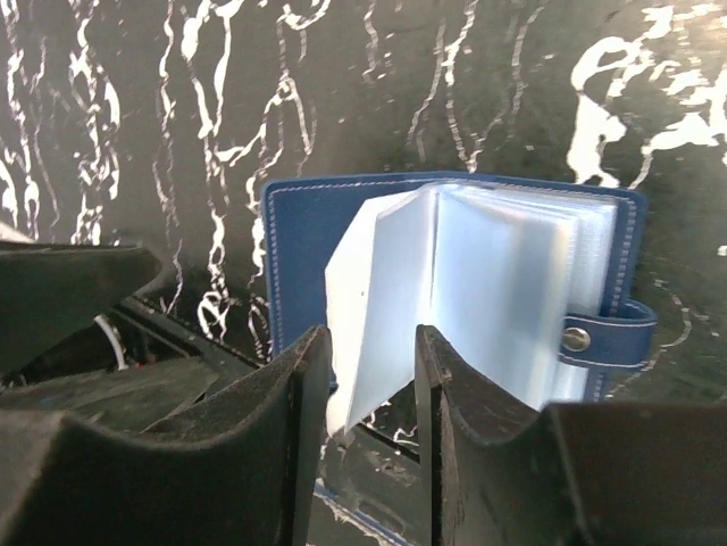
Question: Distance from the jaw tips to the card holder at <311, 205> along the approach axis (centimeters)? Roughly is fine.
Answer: About 7 centimeters.

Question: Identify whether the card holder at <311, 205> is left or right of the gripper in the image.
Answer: My answer: left.

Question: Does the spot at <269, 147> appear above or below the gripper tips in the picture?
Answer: The spot at <269, 147> appears above the gripper tips in the picture.

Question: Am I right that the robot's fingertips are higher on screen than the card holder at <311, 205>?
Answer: No.

